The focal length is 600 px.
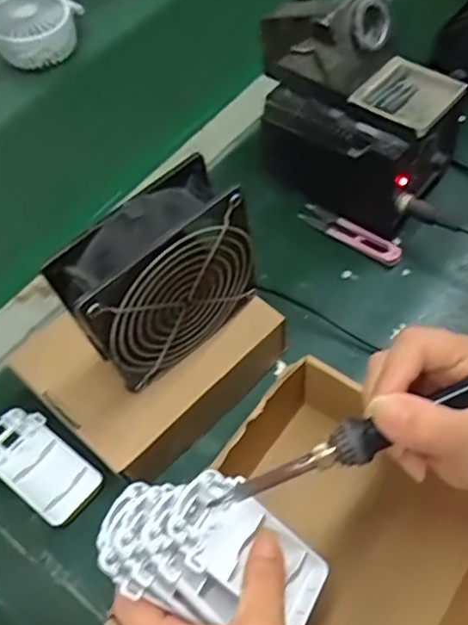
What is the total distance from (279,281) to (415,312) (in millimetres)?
120

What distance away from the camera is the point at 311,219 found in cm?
56.5

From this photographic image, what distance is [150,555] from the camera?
295 millimetres

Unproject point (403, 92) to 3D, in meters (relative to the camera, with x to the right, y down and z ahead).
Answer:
(0.142, -0.181, 0.505)

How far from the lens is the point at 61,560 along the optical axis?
0.421m

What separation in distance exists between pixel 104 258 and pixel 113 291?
2.3 cm

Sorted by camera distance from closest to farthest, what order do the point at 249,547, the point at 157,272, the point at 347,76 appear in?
the point at 249,547 < the point at 157,272 < the point at 347,76

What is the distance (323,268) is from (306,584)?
288 millimetres

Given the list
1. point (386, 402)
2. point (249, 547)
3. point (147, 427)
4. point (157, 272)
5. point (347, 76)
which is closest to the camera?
point (386, 402)

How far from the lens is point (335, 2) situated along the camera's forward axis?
1.555ft

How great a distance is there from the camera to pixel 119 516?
0.320 m

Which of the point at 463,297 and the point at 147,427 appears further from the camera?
the point at 463,297

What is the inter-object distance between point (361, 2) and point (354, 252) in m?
0.194

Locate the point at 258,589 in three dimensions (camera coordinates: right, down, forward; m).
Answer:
(0.012, 0.139, 0.291)

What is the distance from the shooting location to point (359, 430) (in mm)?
285

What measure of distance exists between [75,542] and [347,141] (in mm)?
371

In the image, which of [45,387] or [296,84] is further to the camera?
[296,84]

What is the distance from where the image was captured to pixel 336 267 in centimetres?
53.6

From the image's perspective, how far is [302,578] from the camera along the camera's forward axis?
1.061 ft

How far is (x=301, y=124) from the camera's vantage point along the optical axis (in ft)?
1.715

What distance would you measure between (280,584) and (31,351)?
256 millimetres

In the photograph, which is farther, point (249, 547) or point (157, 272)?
point (157, 272)

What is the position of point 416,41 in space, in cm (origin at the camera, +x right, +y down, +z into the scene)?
(24.8, -36.2, 82.6)
